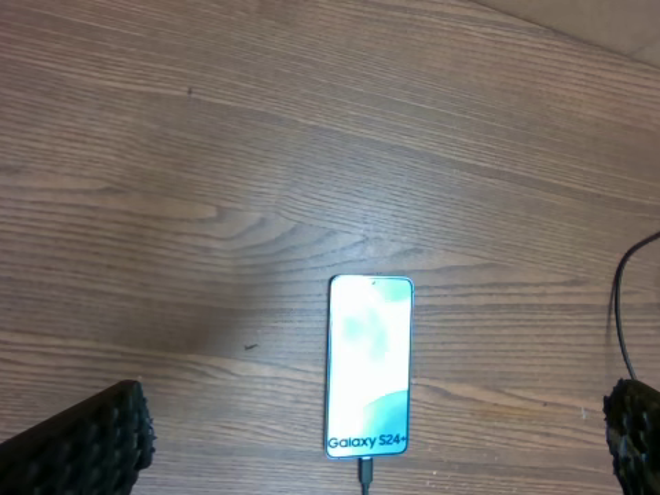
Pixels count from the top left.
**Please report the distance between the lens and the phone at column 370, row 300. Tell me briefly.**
Close to 39.2 cm.

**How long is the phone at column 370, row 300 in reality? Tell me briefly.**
15.5 cm or so.

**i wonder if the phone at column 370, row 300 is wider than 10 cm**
no

